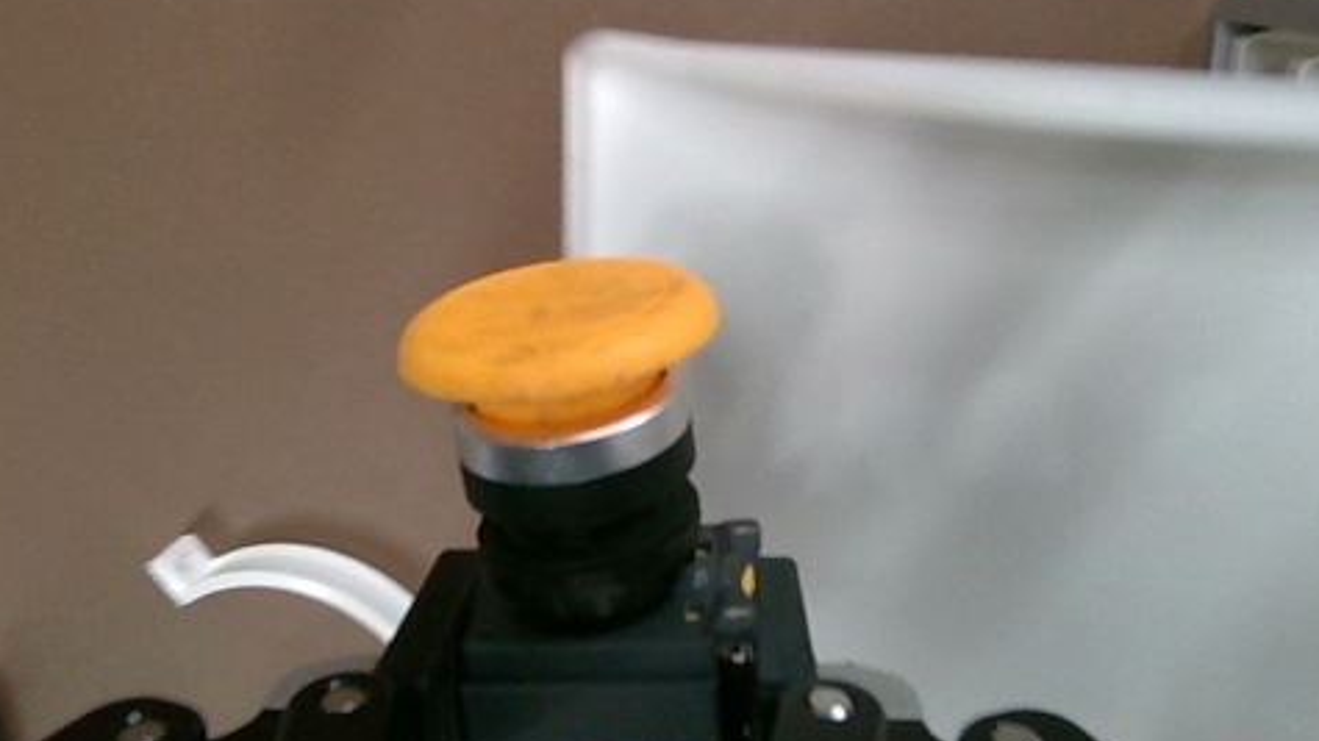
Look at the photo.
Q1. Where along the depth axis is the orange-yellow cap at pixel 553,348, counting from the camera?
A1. ~0.130 metres

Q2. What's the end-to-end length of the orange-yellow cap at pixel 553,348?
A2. ~0.040 metres

